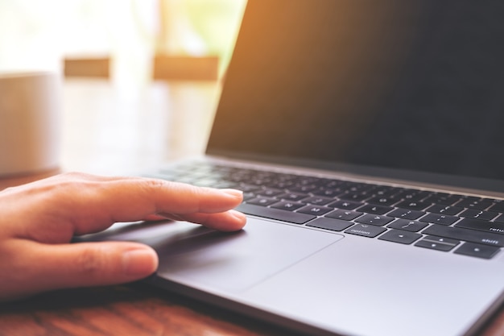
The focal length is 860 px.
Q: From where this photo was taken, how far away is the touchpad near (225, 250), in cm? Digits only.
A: 34.1
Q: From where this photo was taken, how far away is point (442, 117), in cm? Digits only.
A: 45.0
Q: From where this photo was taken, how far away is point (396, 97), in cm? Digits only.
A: 46.9
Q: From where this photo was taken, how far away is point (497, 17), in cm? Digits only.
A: 44.6
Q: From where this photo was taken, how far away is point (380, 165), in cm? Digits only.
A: 46.6
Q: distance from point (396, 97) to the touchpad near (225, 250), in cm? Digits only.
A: 17.2
